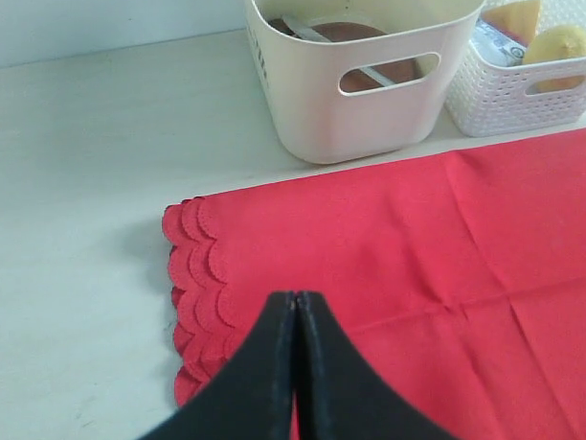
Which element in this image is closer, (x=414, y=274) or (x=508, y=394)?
(x=508, y=394)

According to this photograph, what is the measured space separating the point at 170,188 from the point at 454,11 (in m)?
0.29

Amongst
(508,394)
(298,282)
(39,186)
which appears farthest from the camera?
(39,186)

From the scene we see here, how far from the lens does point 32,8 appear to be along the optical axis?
1.599ft

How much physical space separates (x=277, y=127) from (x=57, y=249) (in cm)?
21.9

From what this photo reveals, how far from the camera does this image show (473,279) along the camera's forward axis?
0.37 metres

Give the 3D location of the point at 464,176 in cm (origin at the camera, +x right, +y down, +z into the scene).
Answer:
(15.3, -3.9, 42.0)

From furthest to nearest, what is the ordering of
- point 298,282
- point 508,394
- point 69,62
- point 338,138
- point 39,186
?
1. point 69,62
2. point 39,186
3. point 338,138
4. point 298,282
5. point 508,394

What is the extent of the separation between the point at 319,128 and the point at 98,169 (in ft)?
0.71

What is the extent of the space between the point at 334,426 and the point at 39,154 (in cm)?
47.8

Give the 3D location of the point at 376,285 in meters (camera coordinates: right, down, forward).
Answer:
(0.065, 0.050, 0.367)

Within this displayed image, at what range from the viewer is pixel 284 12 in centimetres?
54.3

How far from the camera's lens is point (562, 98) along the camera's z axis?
0.42 m

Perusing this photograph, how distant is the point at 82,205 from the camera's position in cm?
42.5

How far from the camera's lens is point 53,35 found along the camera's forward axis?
517 millimetres

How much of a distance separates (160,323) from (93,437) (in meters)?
0.08

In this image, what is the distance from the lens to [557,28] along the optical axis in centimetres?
41.0

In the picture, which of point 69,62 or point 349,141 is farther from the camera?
point 69,62

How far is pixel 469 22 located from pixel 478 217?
156 mm

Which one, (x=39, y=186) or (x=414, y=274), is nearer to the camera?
(x=414, y=274)

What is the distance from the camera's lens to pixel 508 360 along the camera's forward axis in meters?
0.33

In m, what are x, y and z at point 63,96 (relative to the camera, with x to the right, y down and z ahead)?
(-0.246, -0.133, 0.507)

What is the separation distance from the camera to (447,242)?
0.39m
